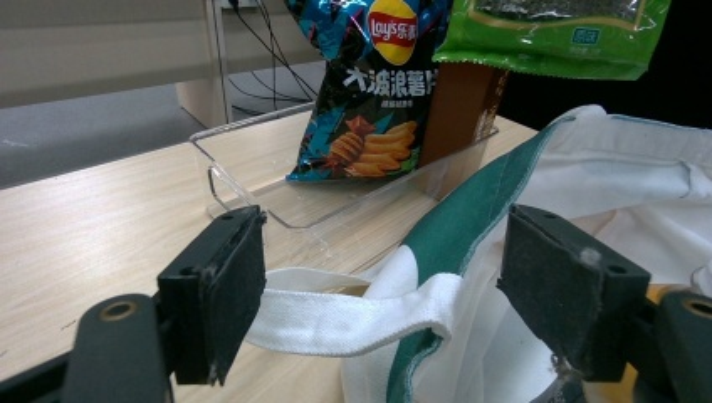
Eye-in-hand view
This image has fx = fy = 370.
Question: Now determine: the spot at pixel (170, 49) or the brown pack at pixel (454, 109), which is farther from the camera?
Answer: The spot at pixel (170, 49) is further away.

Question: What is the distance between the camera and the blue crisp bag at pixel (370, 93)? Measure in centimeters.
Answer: It's 32.0 centimeters away.

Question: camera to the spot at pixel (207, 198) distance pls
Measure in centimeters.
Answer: Estimated at 36.1 centimeters.

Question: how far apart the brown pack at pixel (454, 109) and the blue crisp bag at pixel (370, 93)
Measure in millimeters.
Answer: roughly 80 millimeters

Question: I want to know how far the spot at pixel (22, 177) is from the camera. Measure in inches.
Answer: Roughly 54.6 inches.

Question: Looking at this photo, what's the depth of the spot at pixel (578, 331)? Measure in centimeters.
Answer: Around 7.1 centimeters.

